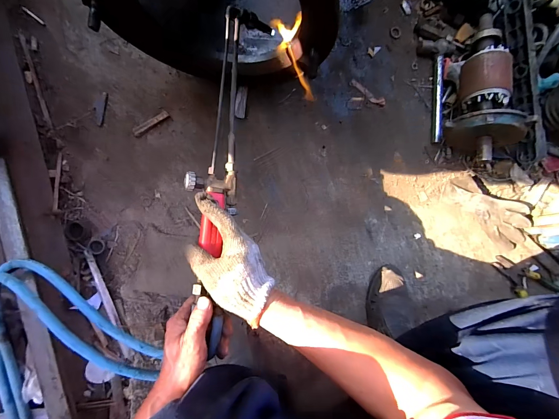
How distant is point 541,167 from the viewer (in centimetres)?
74.5

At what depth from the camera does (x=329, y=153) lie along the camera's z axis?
0.693 m

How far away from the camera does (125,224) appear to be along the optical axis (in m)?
0.624

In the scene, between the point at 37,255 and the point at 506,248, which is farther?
the point at 506,248

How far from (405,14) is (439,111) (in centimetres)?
26.6

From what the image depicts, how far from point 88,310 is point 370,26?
86.1cm

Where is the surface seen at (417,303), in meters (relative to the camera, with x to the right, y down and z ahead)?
(0.331, 0.223, 0.682)

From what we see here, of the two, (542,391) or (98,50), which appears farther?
(98,50)

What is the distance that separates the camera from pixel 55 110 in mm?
601

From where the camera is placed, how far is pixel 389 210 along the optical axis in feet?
2.312

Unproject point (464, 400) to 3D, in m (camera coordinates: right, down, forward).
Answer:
(0.188, 0.194, 0.290)

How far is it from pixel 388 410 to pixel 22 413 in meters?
0.625

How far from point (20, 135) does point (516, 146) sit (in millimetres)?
1060

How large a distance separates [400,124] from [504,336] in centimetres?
54.4

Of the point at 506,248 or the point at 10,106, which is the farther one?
the point at 506,248

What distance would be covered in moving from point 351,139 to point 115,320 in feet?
2.180

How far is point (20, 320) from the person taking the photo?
51.5cm

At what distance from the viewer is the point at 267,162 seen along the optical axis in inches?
26.21

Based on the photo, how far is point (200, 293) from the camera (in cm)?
37.7

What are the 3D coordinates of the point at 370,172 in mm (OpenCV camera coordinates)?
(227, -92, 711)

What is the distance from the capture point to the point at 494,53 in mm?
640

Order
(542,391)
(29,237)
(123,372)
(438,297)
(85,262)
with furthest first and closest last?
(438,297), (85,262), (29,237), (123,372), (542,391)

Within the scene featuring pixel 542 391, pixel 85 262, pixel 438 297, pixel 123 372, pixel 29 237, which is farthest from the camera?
pixel 438 297
